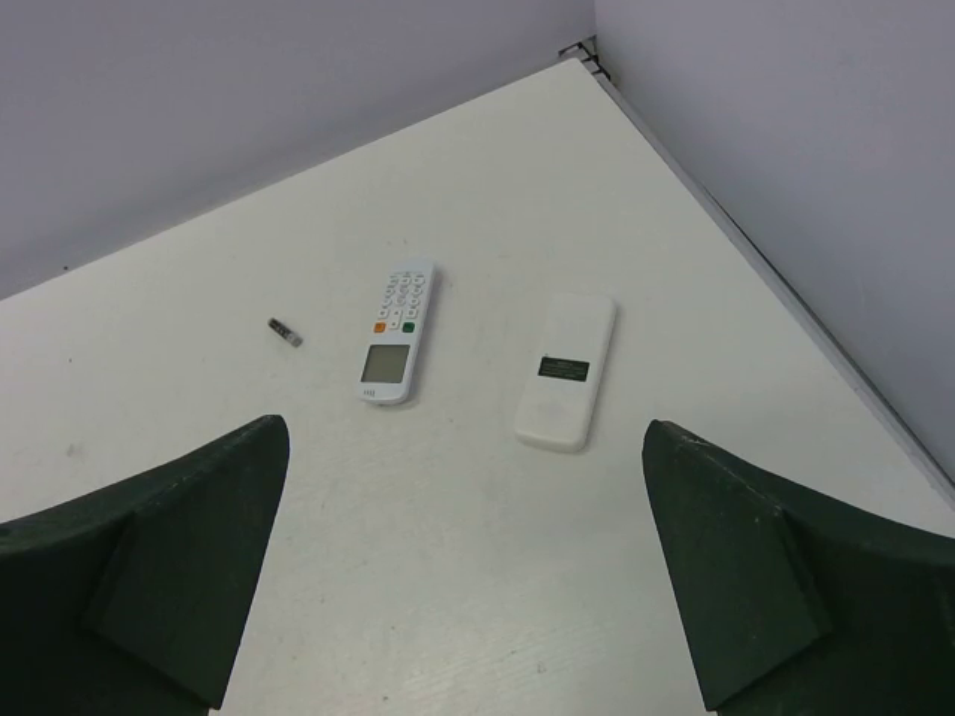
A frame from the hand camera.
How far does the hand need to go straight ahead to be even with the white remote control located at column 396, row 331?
About 25.1 cm along the axis.

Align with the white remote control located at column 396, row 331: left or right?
It's left for the white remote control located at column 396, row 331.

